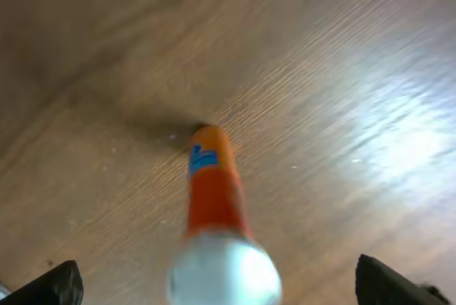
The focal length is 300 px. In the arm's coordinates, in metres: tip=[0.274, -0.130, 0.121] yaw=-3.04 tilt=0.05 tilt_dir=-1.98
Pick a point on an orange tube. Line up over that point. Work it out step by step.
Orange tube: pixel (214, 190)
Where the gripper would land: (206, 277)
Offset right in the picture ≈ 0.003 m
Offset up in the picture ≈ 0.013 m
Picture right, in the arm's axes = (cos(yaw), sin(yaw)) = (cos(-3.04), sin(-3.04)) = (-0.995, -0.101)
Picture up, in the arm's axes = (-sin(yaw), cos(yaw)) = (0.101, -0.995)
Move = offset right · picture right + offset up · picture up = 0.003 · (-0.995, -0.101) + 0.013 · (0.101, -0.995) = (-0.002, -0.013) m
Goal = tip + move = (0.274, -0.130) + (-0.002, -0.013) = (0.272, -0.143) m
Length of the move = √((-0.002)² + (-0.013)²) = 0.013 m
Lined up to begin with (within 0.02 m)? 0.013 < 0.02, so yes
